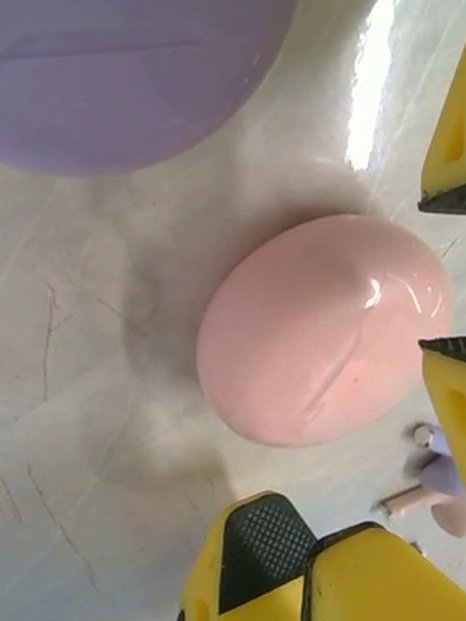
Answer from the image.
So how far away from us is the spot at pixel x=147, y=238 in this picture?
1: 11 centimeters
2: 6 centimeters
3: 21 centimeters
1
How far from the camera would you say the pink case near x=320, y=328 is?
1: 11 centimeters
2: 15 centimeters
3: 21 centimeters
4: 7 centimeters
1
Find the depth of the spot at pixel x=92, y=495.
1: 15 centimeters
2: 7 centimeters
1
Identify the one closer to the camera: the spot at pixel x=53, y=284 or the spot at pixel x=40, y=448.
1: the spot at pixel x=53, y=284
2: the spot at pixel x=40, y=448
1
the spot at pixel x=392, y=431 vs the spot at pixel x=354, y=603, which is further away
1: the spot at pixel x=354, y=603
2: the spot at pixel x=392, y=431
2
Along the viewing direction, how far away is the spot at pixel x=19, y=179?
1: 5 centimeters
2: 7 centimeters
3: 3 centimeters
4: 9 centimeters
4
